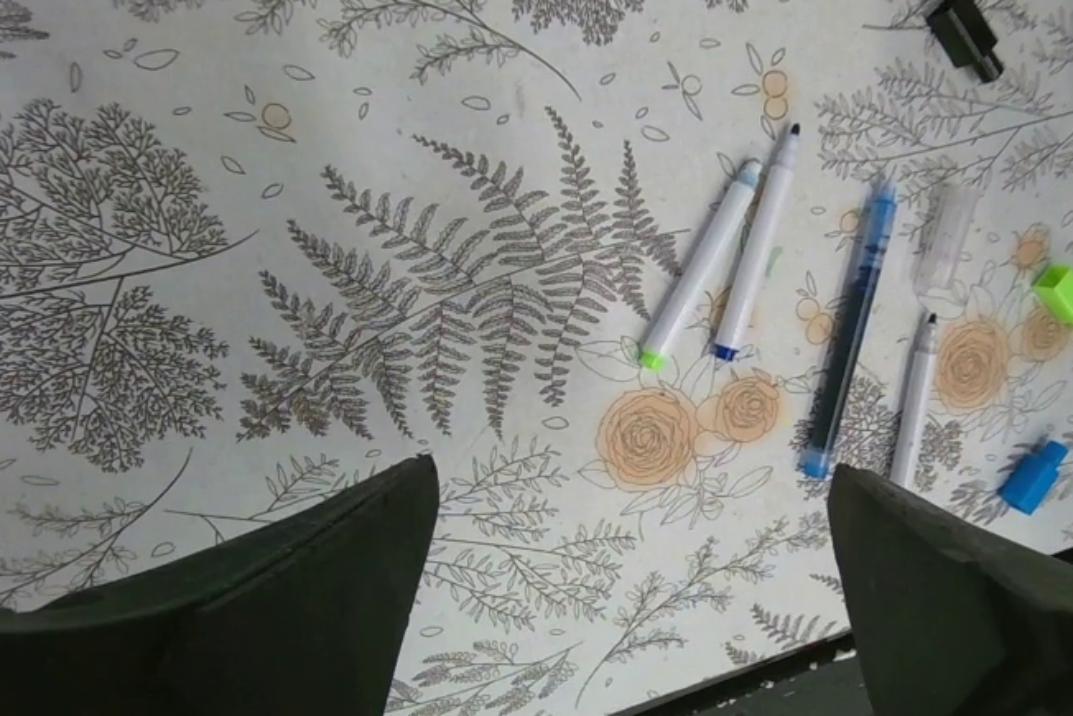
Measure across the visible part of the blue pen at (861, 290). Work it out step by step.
Physical size ~ 11.8 cm
Endpoints: (812, 476), (891, 181)
Size in the image = sqrt((891 - 812)**2 + (476 - 181)**2) = 305 px
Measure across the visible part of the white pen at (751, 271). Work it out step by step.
Physical size ~ 8.7 cm
Endpoints: (722, 360), (799, 125)
Size in the image = sqrt((799 - 722)**2 + (360 - 125)**2) = 247 px
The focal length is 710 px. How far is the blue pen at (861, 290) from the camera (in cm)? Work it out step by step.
Distance from the camera = focal length * physical size / size in the image = 710 * 11.8 / 305 = 27.5 cm
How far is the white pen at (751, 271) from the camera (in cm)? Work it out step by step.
Distance from the camera = focal length * physical size / size in the image = 710 * 8.7 / 247 = 25.0 cm
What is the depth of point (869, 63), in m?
0.26
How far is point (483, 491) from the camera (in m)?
0.25
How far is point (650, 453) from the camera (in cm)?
26.9
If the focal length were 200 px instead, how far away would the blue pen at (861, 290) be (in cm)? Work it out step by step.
Distance from the camera = focal length * physical size / size in the image = 200 * 11.8 / 305 = 7.7 cm
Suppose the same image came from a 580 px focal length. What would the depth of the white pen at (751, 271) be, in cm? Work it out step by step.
Distance from the camera = focal length * physical size / size in the image = 580 * 8.7 / 247 = 20.4 cm
